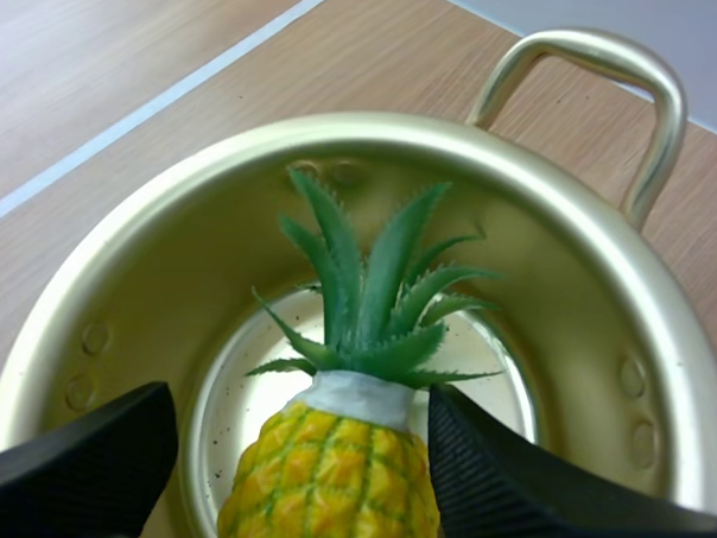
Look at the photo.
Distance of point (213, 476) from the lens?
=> about 0.16 m
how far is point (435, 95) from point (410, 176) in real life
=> about 0.12 m
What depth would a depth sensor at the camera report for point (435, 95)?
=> about 0.24 m
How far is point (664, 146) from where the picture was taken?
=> about 0.11 m
